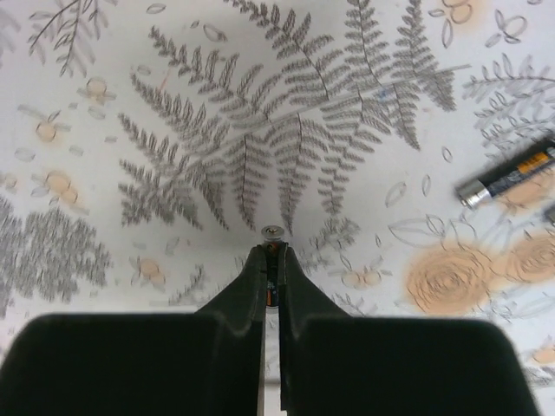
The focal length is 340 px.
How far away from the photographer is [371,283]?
172mm

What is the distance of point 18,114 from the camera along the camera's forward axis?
5.76 inches

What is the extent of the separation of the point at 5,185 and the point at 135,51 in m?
0.096

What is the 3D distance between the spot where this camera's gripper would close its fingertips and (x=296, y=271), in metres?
0.036

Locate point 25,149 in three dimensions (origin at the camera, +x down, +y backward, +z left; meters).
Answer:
(-0.028, -0.153, 0.115)

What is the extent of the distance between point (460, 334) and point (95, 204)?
0.168 m

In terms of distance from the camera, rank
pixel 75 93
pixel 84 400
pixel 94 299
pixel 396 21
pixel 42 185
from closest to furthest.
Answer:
1. pixel 84 400
2. pixel 396 21
3. pixel 75 93
4. pixel 42 185
5. pixel 94 299

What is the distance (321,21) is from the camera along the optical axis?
122 millimetres

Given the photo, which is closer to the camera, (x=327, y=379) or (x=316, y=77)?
(x=327, y=379)

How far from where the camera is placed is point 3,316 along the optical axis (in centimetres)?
20.3

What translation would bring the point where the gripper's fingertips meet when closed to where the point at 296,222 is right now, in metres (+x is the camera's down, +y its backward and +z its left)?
(-0.014, -0.010, -0.010)

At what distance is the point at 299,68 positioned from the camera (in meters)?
0.130

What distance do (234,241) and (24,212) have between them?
107 millimetres

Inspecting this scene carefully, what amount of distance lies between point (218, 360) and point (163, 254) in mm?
143

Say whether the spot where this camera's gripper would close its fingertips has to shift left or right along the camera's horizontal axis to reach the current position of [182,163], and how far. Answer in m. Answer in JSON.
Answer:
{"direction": "left", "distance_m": 0.041}

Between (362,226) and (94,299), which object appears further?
(94,299)

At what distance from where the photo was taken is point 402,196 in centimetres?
15.0

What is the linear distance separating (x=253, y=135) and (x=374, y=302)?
0.345 feet

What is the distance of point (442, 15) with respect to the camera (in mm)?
118

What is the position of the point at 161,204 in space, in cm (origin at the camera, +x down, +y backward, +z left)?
(-0.4, -16.1, 5.5)

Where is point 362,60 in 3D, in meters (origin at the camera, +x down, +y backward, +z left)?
(-0.057, -0.127, -0.032)

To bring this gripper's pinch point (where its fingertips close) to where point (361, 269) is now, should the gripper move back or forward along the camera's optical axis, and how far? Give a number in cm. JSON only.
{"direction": "forward", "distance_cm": 2.0}

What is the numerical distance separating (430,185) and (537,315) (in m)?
0.097

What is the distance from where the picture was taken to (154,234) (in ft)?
0.553

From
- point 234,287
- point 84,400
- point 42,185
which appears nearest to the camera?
point 84,400

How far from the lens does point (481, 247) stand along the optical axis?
15.8 centimetres

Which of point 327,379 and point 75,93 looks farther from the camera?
point 75,93
